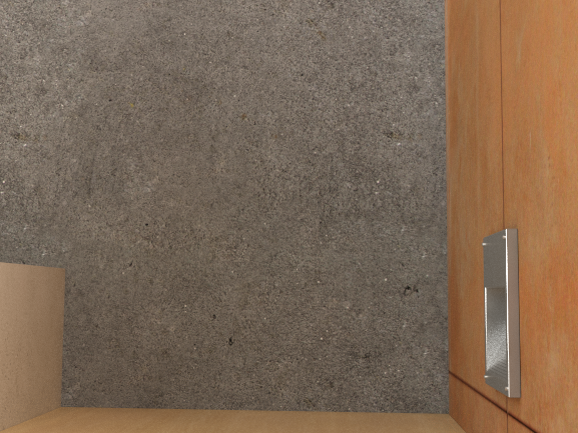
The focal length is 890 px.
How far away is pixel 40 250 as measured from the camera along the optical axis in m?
2.35

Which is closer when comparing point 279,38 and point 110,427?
point 110,427

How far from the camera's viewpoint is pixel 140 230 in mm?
2344

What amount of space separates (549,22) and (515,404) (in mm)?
601

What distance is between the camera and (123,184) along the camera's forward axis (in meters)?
2.36

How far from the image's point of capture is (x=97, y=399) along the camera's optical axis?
2309mm

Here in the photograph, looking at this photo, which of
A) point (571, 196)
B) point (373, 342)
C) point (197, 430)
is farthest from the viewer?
point (373, 342)

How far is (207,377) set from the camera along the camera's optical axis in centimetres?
230

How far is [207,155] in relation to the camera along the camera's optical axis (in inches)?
92.6

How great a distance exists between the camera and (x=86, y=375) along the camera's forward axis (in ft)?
7.60

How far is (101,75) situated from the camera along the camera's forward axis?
7.83 feet

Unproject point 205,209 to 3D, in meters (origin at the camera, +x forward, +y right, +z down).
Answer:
(2.34, -0.22, -0.02)

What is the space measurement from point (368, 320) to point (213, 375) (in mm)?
423

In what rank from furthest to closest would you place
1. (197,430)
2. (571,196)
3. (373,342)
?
(373,342) → (197,430) → (571,196)

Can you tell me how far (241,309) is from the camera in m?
2.31

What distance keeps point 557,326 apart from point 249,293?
1.26 meters

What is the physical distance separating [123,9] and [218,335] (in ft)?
3.01

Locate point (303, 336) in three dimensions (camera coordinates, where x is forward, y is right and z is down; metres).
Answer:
(2.29, 0.04, 0.31)

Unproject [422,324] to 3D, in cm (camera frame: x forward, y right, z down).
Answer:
(228, 34, 28)

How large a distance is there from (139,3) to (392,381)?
1.21m

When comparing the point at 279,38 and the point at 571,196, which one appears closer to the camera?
the point at 571,196

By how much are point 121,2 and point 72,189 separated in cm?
53

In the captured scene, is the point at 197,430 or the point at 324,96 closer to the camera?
the point at 197,430
